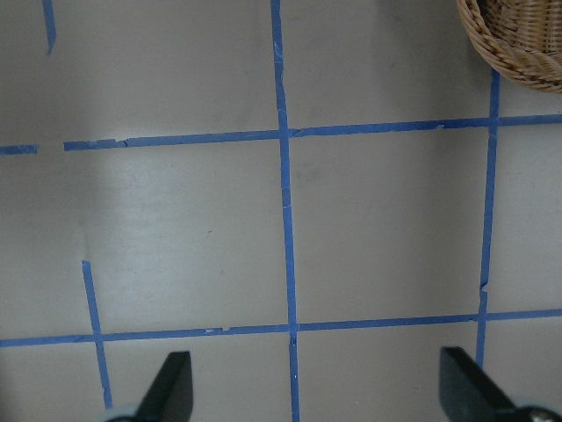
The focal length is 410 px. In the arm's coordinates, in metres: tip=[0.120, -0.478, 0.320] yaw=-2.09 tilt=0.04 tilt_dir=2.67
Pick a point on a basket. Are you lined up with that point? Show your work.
Basket: pixel (515, 34)
Where the gripper would land: (293, 220)
Offset right in the picture ~ 0.237 m
Offset up in the picture ~ 0.195 m
Picture right, in the arm's axes = (cos(yaw), sin(yaw)) = (cos(-2.09), sin(-2.09)) = (-0.496, -0.868)
Picture up, in the arm's axes = (-sin(yaw), cos(yaw)) = (0.868, -0.496)
Move = offset right * picture right + offset up * picture up = 0.237 * (-0.496, -0.868) + 0.195 * (0.868, -0.496) = (0.052, -0.302) m
Goal = tip + move = (0.120, -0.478) + (0.052, -0.302) = (0.172, -0.780) m
Length of the move = sqrt(0.052**2 + (-0.302)**2) = 0.306 m
Lined up (within 0.02 m)? 0.306 >= 0.02, so no
